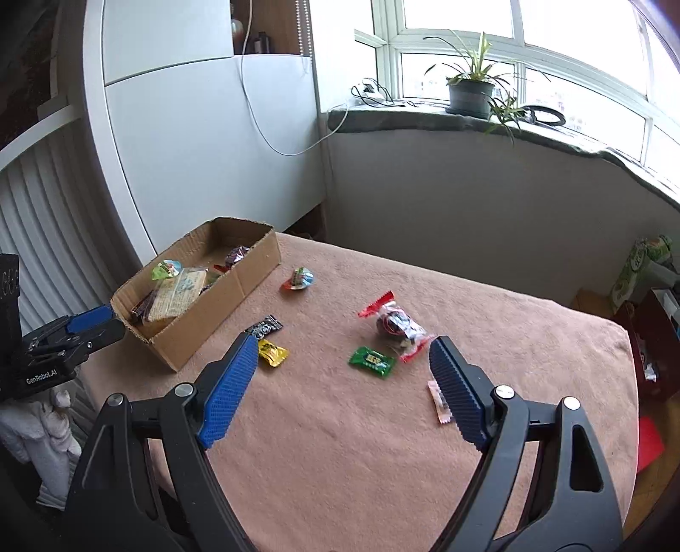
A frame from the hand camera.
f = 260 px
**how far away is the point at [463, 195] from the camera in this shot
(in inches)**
26.5 in

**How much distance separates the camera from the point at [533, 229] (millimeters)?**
607 mm

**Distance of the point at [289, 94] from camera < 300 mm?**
no

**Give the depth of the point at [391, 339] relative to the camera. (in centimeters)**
27.5 cm

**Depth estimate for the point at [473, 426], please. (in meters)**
0.063 m

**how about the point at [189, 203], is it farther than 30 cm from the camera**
yes

